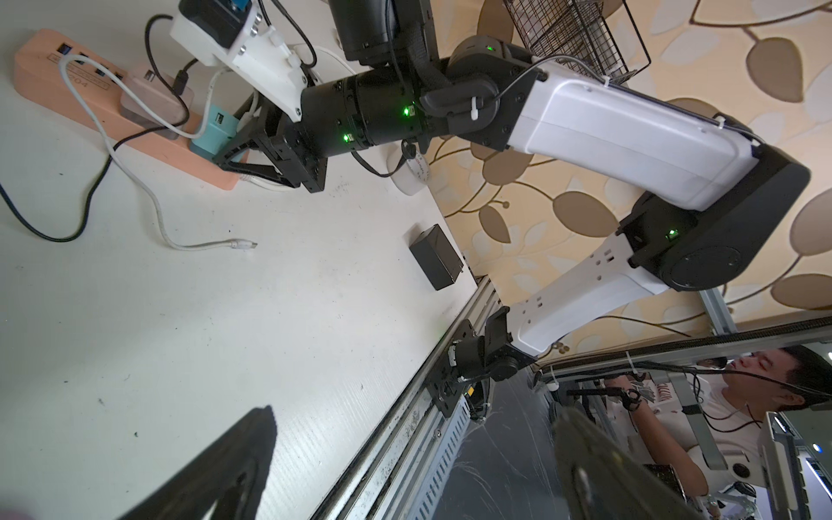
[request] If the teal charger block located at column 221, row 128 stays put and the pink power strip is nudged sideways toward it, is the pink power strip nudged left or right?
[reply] Right.
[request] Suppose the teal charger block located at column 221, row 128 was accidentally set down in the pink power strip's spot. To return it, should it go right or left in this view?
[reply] Right.
